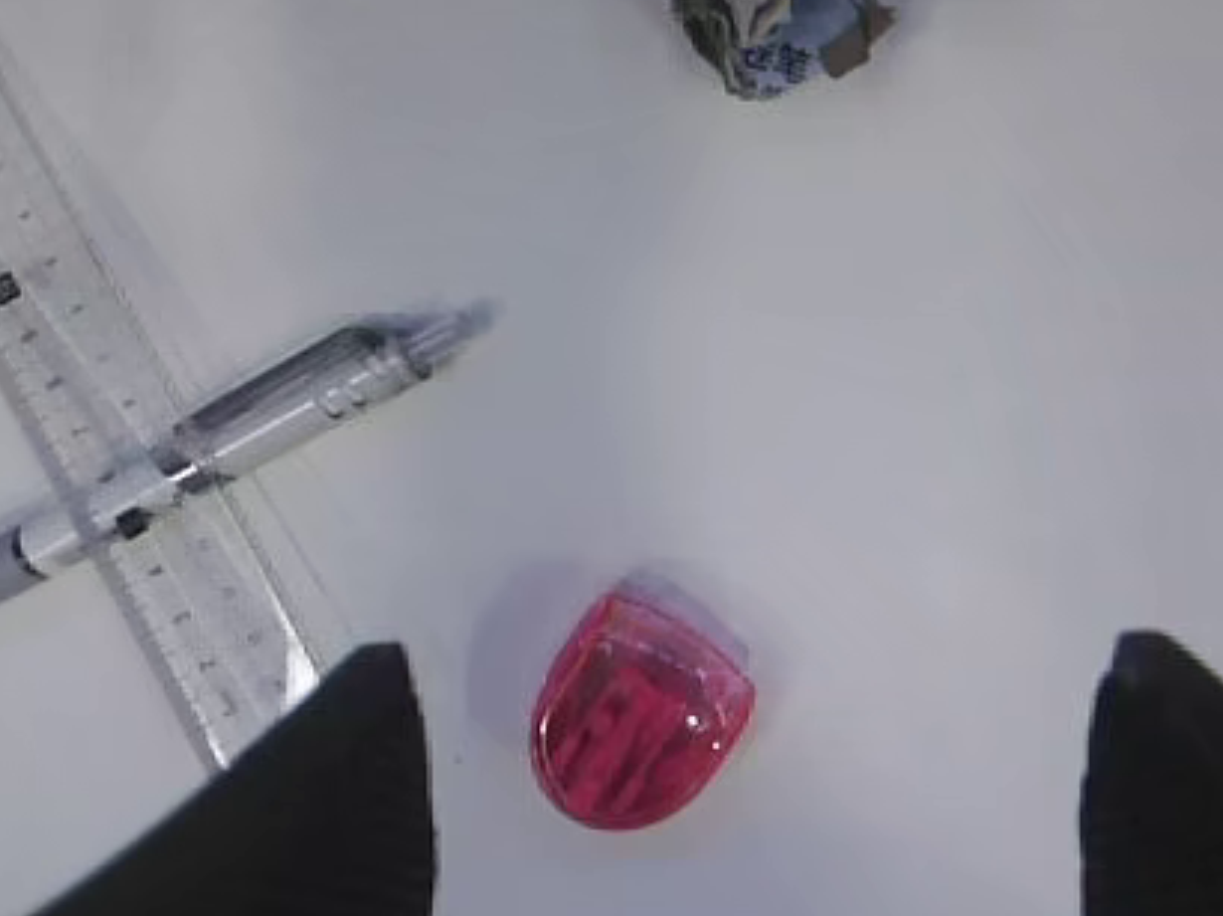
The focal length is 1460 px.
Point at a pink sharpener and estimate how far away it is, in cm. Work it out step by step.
Location: (642, 744)
Edges: (561, 809), (708, 621)
Span in pixels = sqrt((708 - 561)^2 + (809 - 621)^2) = 239 px
Physical span: about 4.5 cm
Distance from the camera = focal length * physical span / span in pixels = 1460 * 4.5 / 239 = 27.5 cm
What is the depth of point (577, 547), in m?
0.289
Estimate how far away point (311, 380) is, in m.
0.278
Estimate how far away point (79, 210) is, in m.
0.280
